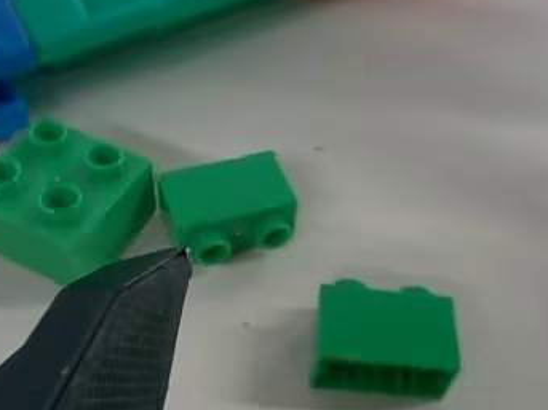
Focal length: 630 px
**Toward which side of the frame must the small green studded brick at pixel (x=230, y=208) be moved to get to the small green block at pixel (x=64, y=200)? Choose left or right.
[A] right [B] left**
[B]

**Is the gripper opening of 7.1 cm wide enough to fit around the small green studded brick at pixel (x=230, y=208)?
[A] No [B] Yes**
[B]

